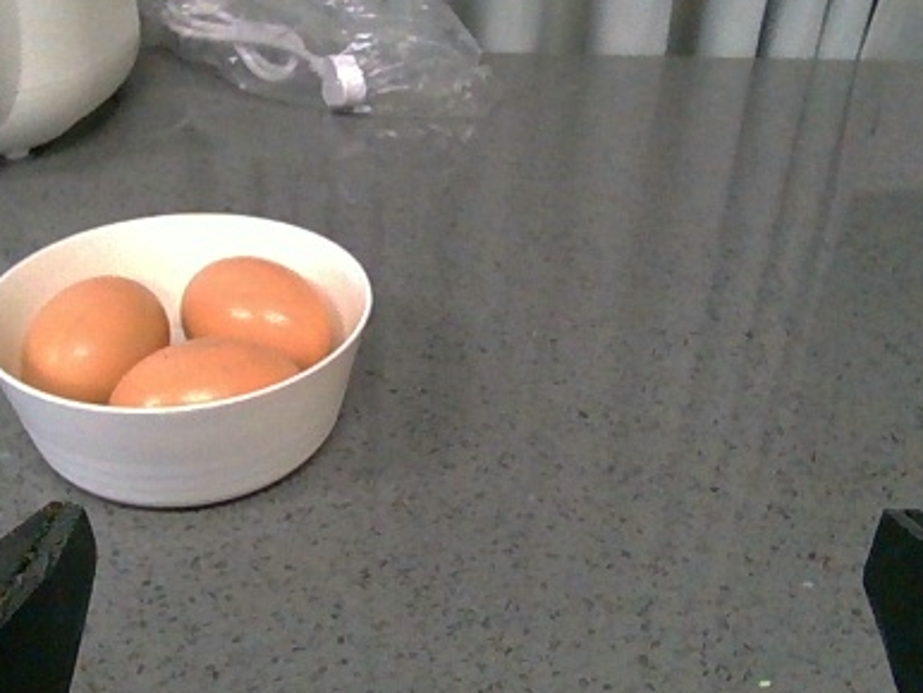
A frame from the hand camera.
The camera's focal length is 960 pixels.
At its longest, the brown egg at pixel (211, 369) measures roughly 50 millimeters.
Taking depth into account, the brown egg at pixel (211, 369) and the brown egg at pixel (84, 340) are 47 millimeters apart.
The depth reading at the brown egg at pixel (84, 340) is 286 millimeters.
